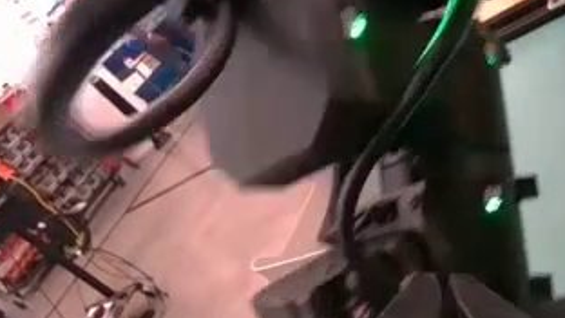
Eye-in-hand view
(1) In this picture, how far from the camera is the spot at (478, 102)?
A: 4.4 cm B: 9.4 cm C: 42.2 cm D: 19.9 cm
Solution: D
(2) Give the range difference of the spot at (11, 192) relative to the spot at (268, 15).
A: 349.7 cm B: 648.4 cm
Solution: A
(3) camera to the spot at (229, 156) distance pls
A: 9.9 cm B: 37.0 cm C: 19.1 cm
Solution: C
(4) Which object, the spot at (466, 262) or the spot at (35, 232), has more distance to the camera?
A: the spot at (35, 232) B: the spot at (466, 262)
Solution: A
(5) What's the distance from my viewpoint to the spot at (73, 284)?
A: 862.3 cm B: 3594.2 cm C: 422.3 cm D: 1760.4 cm
Solution: C
